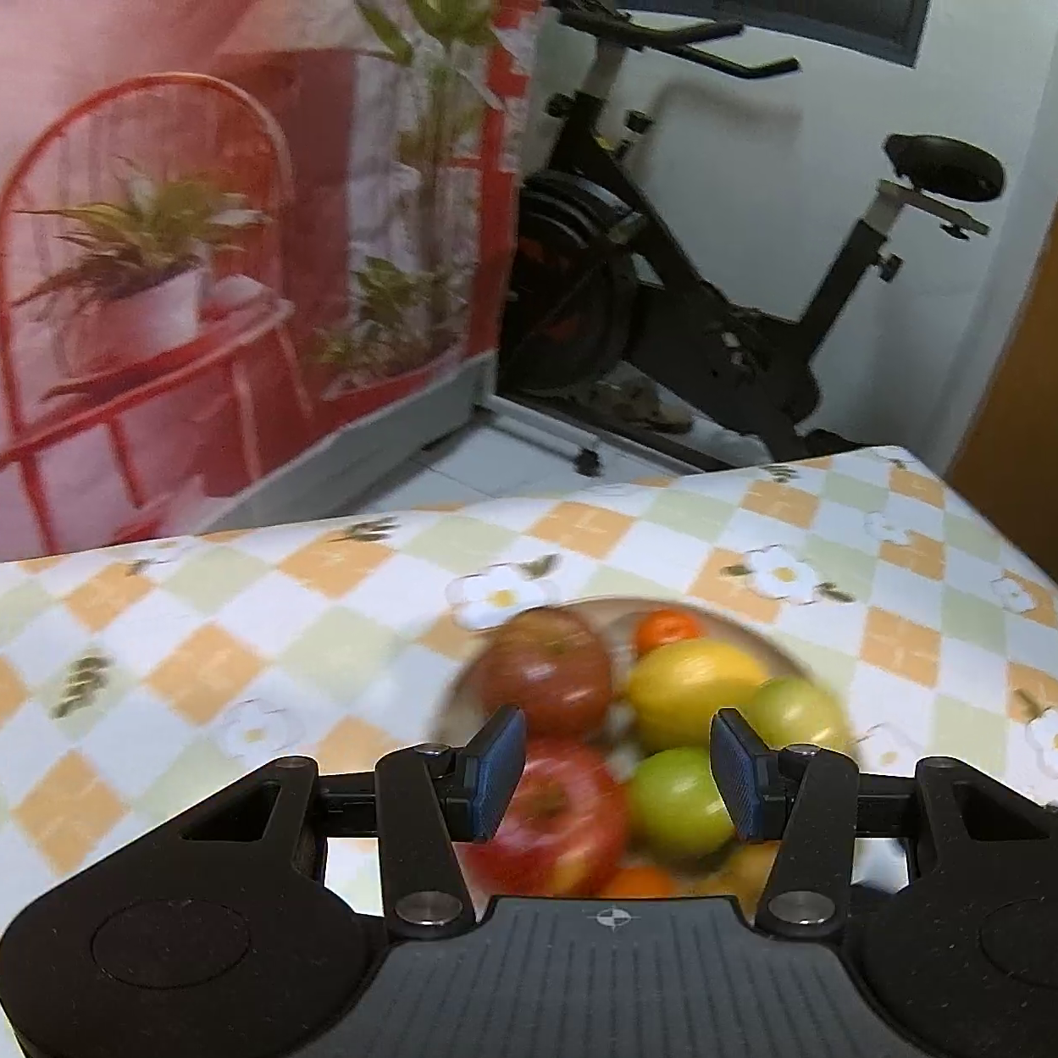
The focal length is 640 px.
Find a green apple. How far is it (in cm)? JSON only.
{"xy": [681, 819], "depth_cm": 22.2}
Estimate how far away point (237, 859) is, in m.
0.060
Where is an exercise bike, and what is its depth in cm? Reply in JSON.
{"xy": [583, 314], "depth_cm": 119.7}
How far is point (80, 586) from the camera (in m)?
0.294
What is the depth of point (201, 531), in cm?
74.2
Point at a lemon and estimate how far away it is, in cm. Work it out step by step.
Position in the image: (681, 685)
Endpoints: (639, 738), (727, 644)
Span in the image = √((727 - 639)² + (738 - 644)²) = 129 px
Real span ≈ 5.4 cm
Distance = focal length · real span / span in the image = 640 · 5.4 / 129 = 26.8 cm
